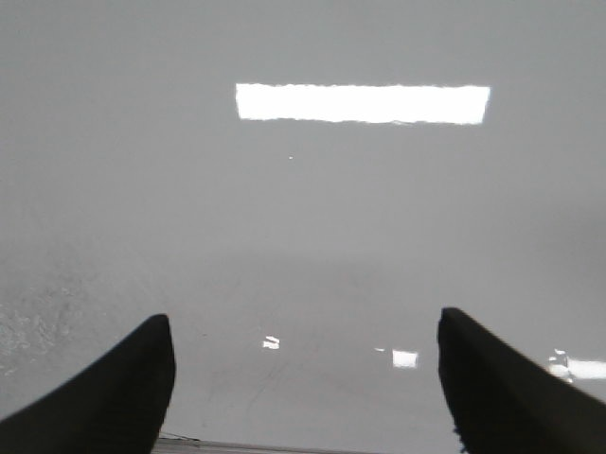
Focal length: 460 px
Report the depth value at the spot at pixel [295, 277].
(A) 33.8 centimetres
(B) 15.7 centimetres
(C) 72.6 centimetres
A

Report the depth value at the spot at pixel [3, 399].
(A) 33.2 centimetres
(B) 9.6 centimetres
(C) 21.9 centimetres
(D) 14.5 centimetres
A

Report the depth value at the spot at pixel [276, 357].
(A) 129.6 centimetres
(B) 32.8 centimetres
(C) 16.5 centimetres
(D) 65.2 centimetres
B

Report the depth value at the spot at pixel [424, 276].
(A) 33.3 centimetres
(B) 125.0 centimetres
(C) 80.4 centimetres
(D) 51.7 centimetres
A

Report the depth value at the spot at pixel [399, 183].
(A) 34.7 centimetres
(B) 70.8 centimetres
A

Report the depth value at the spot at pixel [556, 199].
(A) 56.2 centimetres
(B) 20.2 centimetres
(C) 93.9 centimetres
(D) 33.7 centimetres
D

